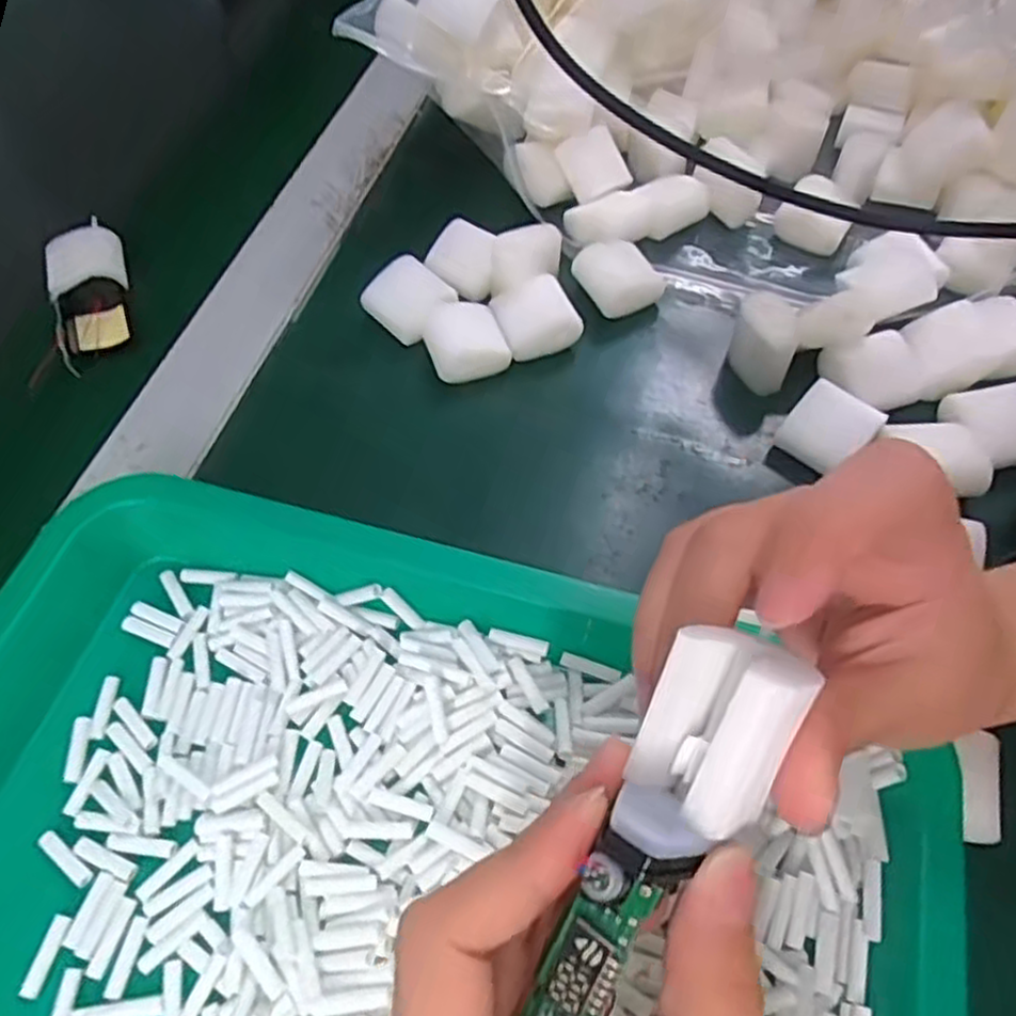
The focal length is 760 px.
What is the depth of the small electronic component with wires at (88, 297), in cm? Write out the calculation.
Endpoints: (57, 235), (80, 375)
Actual size ≈ 7.4 cm
Size in the image = sqrt((80 - 57)^2 + (375 - 235)^2) = 142 px
Depth = focal length * actual size / size in the image = 760 * 7.4 / 142 = 39.6 cm
